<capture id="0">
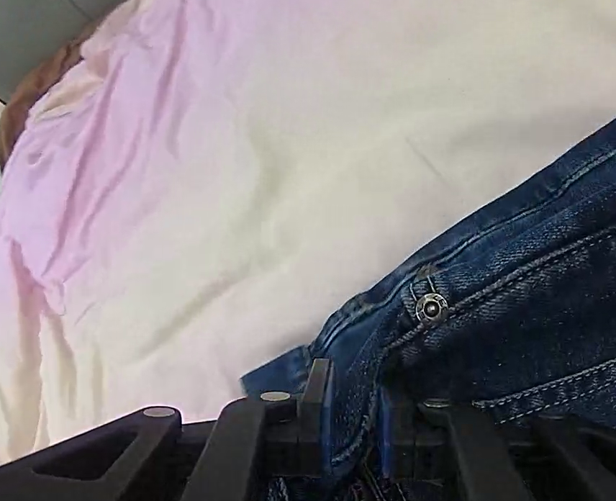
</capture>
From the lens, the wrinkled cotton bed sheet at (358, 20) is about two hundred ninety-eight millimetres away.
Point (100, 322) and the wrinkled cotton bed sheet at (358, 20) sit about two hundred seventy-seven millimetres from each other.
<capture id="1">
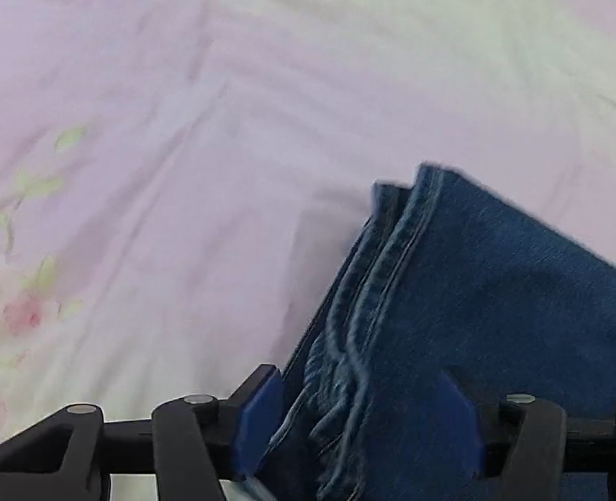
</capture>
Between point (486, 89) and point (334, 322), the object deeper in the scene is point (486, 89).
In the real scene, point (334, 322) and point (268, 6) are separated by two hundred fifty-six millimetres, point to point.
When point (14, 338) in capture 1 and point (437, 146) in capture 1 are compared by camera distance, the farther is point (437, 146) in capture 1.
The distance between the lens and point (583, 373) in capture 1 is two hundred twenty-three millimetres.
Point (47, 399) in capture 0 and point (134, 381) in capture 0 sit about one hundred forty-seven millimetres from each other.
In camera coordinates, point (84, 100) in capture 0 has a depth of five hundred fifty-three millimetres.
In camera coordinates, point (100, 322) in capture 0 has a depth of three hundred seventy-five millimetres.
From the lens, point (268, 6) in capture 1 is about three hundred sixty-one millimetres away.
